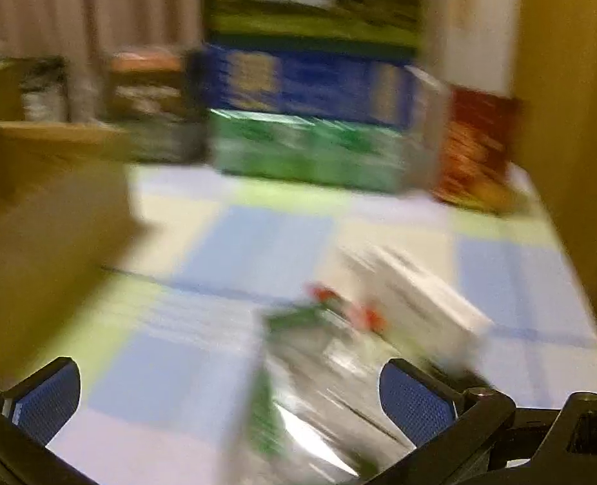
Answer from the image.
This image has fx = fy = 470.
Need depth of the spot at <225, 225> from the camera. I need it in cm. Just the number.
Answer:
57.2
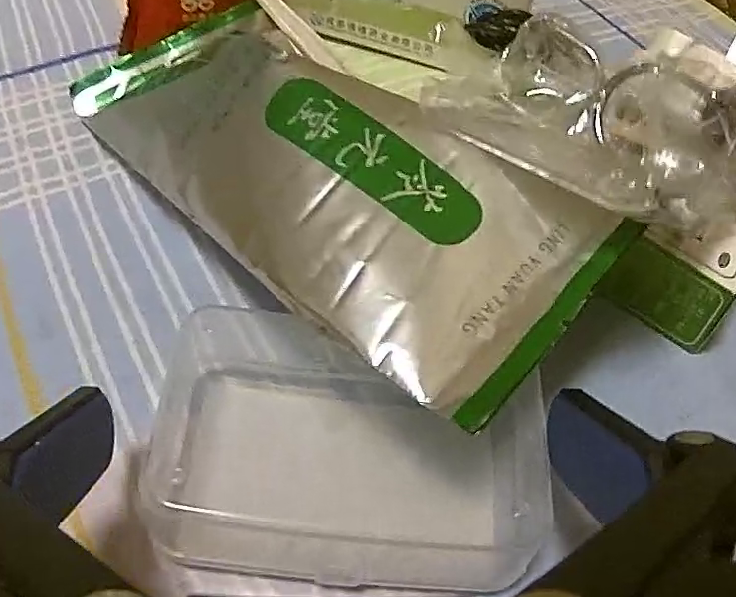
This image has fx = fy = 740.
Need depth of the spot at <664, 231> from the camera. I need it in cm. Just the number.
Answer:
20.1
